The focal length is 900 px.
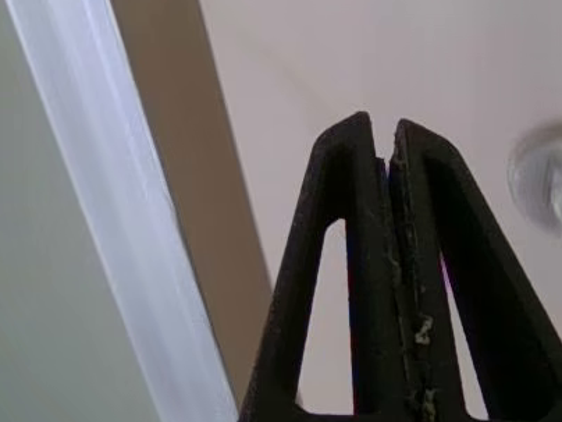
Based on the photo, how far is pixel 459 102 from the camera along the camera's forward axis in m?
0.386

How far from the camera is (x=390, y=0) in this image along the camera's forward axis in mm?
376

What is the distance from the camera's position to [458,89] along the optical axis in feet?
1.259

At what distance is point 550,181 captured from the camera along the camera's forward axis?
0.387 meters

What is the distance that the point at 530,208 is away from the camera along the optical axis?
1.307ft

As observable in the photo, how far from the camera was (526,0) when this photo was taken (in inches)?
13.90

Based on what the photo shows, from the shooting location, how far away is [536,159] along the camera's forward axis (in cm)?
38.6

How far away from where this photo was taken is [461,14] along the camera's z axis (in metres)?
0.367

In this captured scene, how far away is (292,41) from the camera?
0.405 metres
